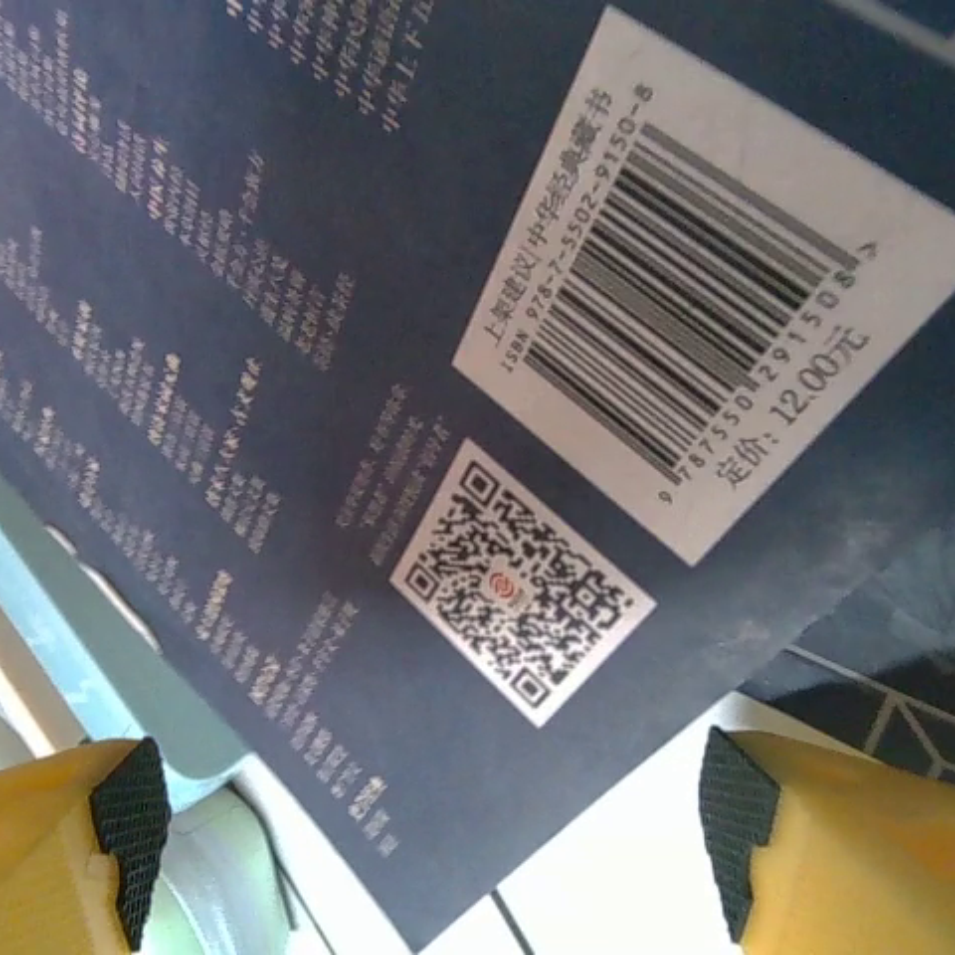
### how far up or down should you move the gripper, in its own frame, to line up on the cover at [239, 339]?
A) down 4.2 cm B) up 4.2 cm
B)

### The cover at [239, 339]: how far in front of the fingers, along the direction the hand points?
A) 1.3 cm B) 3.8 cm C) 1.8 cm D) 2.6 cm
B)

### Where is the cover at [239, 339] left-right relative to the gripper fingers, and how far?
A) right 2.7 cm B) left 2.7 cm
B)

